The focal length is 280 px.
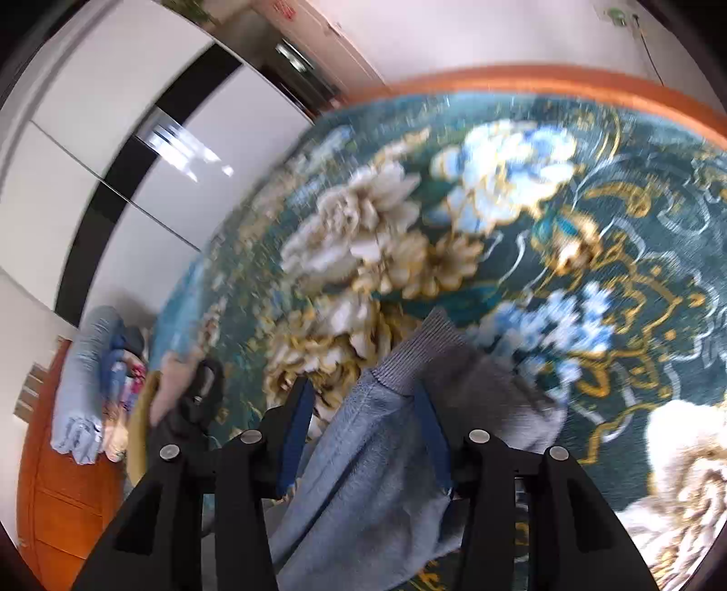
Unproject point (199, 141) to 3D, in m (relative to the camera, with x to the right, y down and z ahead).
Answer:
(-0.913, -0.957, 1.144)

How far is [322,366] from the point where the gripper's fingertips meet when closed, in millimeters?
170

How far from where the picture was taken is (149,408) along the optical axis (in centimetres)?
41.6

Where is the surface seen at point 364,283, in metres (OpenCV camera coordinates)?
(0.002, -0.032, 0.313)

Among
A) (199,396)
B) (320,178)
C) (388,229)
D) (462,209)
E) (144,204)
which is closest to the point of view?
(462,209)

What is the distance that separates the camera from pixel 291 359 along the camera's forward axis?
33.4cm

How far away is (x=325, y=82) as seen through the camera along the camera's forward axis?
8.110ft

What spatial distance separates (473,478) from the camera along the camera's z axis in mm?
61

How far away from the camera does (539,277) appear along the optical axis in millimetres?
182

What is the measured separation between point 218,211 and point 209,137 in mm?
460

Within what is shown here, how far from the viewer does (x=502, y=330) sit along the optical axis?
0.615 ft

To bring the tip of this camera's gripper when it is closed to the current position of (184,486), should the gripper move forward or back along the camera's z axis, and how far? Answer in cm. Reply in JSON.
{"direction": "back", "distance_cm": 7.7}

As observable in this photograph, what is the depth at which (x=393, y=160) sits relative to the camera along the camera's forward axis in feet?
1.34

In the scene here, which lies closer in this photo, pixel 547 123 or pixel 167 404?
pixel 547 123

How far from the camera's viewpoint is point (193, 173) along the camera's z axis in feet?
4.04

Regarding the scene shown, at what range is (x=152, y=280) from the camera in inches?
55.62

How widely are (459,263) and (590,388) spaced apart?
15.6 cm

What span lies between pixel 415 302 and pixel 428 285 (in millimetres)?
20

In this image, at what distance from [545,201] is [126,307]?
2117 millimetres

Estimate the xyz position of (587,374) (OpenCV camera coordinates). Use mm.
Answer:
(141, 39, 130)

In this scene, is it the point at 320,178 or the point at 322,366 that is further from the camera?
the point at 320,178

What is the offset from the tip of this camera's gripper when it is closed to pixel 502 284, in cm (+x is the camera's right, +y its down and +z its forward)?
(11.1, -5.9, 7.4)

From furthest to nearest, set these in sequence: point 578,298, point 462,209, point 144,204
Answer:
point 144,204 → point 462,209 → point 578,298

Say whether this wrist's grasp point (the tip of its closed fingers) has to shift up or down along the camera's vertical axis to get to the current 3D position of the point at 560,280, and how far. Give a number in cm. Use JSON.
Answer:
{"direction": "up", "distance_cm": 6.0}

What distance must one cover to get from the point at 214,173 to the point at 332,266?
56.43 inches

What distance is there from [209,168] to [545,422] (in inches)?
68.62
